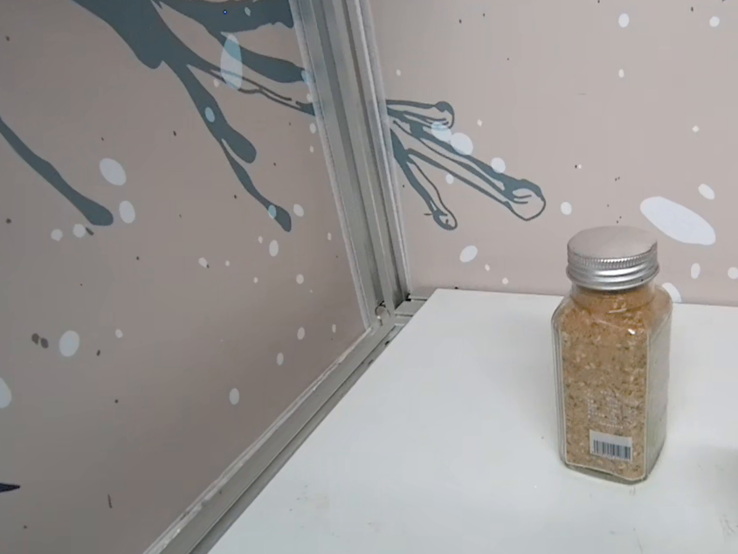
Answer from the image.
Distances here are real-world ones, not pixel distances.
point (272, 47) → point (150, 366) length	227 mm.
point (120, 498) → point (294, 459) length	96 mm.
point (601, 309) → point (514, 319) length	198 mm.
front-most of point (601, 309), point (250, 154)	Point (601, 309).
sensor-to-point (514, 319) distance	441 mm.
depth to point (150, 366)	390 mm.
distance from camera to point (294, 459)	356 mm.
